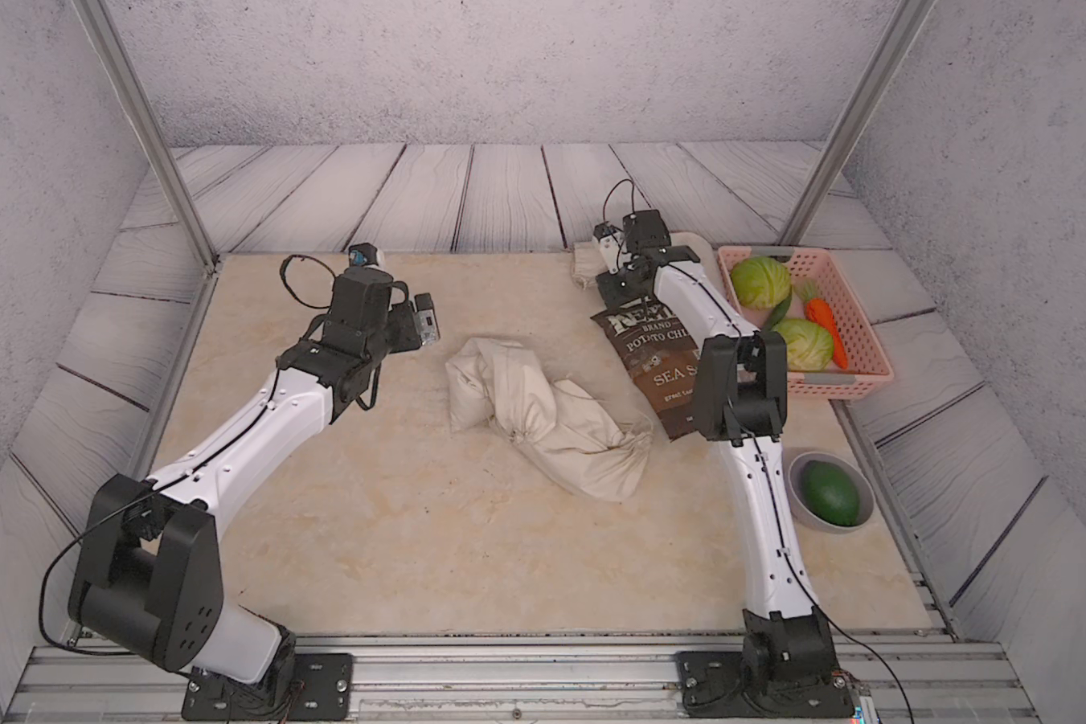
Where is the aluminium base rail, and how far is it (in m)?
(428, 679), 0.762 m
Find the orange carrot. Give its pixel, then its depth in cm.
(818, 310), 110.1 cm
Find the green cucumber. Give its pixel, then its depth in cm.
(778, 312), 111.7 cm
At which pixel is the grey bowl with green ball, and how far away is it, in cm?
(832, 491), 84.8 cm
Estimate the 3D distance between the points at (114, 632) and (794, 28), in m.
1.11
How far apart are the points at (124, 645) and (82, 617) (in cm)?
4.0
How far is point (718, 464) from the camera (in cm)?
72.5
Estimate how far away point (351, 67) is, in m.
0.98
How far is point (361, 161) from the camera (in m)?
1.11
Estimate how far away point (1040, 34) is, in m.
0.71
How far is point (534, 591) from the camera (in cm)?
82.5
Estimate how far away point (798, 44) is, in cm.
94.8
